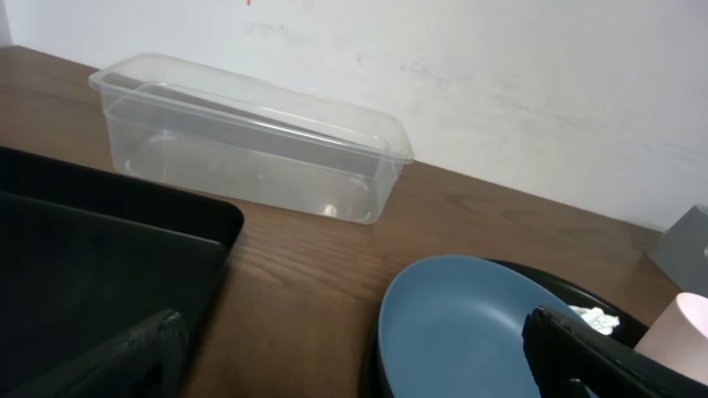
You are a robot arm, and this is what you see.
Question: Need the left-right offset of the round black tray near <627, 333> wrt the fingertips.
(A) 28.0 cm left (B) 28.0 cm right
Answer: B

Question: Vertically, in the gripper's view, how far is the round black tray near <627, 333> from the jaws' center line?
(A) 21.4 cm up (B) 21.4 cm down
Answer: B

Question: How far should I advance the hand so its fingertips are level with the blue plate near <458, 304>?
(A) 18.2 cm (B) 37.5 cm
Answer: A

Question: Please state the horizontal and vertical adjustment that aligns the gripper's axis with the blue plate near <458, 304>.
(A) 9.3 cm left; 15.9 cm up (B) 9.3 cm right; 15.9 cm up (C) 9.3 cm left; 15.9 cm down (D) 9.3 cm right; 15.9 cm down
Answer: D

